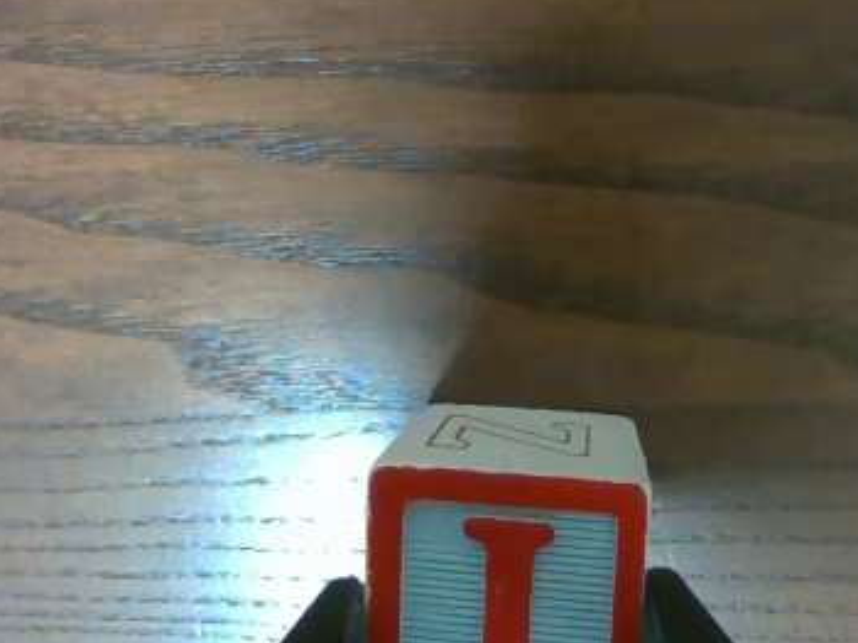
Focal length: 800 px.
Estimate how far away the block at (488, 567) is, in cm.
8.5
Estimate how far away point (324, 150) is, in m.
0.108
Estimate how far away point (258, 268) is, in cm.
11.3
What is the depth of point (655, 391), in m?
0.111
